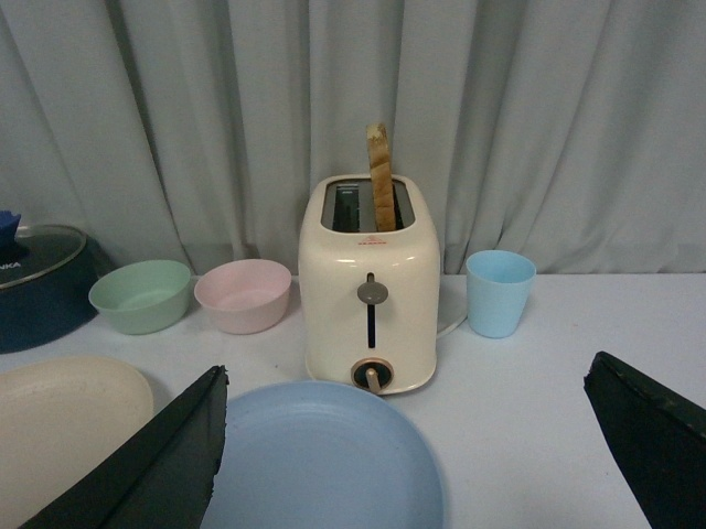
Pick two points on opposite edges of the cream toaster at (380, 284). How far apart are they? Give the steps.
True size: about 12.0 cm
Opposite edges: (300, 284), (438, 284)
Size in the image = 438 - 300 = 138 px
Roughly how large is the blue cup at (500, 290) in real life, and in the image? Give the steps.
True size: about 10.2 cm
Opposite edges: (500, 250), (500, 337)
Size in the image = 337 - 250 = 87 px
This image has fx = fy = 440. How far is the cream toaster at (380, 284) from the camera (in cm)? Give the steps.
Distance from the camera = focal length * true size / size in the image = 440 * 12.0 / 138 = 38.3 cm
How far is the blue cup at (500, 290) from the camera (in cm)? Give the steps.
Distance from the camera = focal length * true size / size in the image = 440 * 10.2 / 87 = 51.6 cm
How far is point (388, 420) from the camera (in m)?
0.387
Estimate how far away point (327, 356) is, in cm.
40.5
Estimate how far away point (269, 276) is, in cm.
58.8
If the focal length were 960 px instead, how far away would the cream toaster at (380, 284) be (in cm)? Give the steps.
Distance from the camera = focal length * true size / size in the image = 960 * 12.0 / 138 = 83.5 cm
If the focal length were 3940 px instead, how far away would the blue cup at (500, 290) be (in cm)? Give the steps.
Distance from the camera = focal length * true size / size in the image = 3940 * 10.2 / 87 = 461.9 cm
